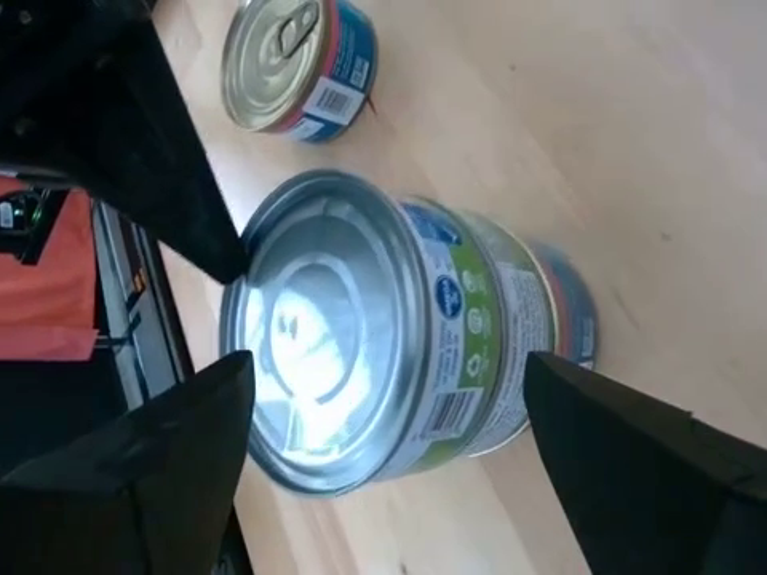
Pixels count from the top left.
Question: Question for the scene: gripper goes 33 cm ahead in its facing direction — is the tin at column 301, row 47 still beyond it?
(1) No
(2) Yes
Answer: 1

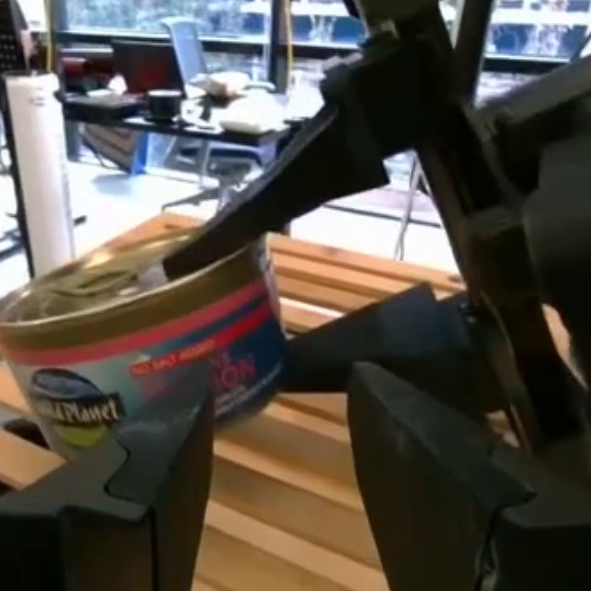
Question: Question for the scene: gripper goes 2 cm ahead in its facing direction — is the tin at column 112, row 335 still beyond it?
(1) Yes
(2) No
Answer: 1

